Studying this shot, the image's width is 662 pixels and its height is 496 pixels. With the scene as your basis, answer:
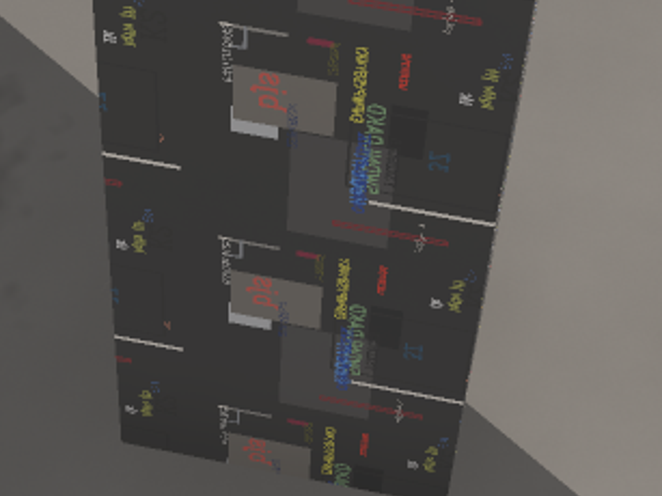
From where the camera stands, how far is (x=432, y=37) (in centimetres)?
35.1

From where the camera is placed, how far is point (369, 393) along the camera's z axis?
0.440 m

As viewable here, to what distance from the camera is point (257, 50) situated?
362 mm

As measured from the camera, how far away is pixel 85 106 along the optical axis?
20.82 inches
